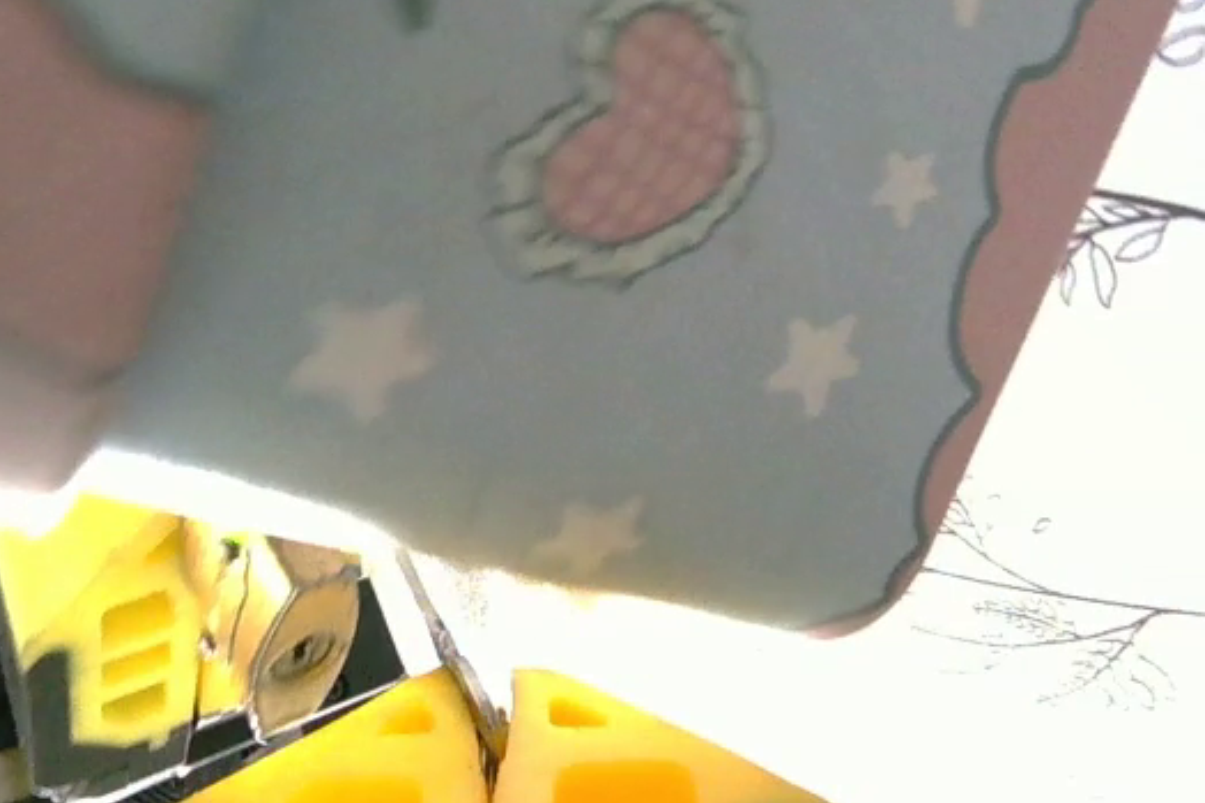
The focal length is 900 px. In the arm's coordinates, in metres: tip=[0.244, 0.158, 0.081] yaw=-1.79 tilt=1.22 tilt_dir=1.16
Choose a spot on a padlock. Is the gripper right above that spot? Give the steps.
Padlock: at (293, 652)
Where the gripper would land: (995, 590)
Gap right in the picture ≈ -0.021 m
Gap up in the picture ≈ -0.001 m
Picture right, in the arm's axes = (cos(yaw), sin(yaw)) = (cos(-1.79), sin(-1.79)) = (-0.217, -0.976)
Picture up, in the arm's axes = (-sin(yaw), cos(yaw)) = (0.976, -0.217)
Move = gap right * picture right + gap up * picture up = -0.021 * (-0.217, -0.976) + (-0.001) * (0.976, -0.217) = (0.004, 0.021) m
Target = tip + move = (0.244, 0.158) + (0.004, 0.021) = (0.248, 0.179) m
Distance to move = sqrt(0.004^2 + 0.021^2) = 0.021 m
Lined up (within 0.02 m)? 0.021 >= 0.02, so no
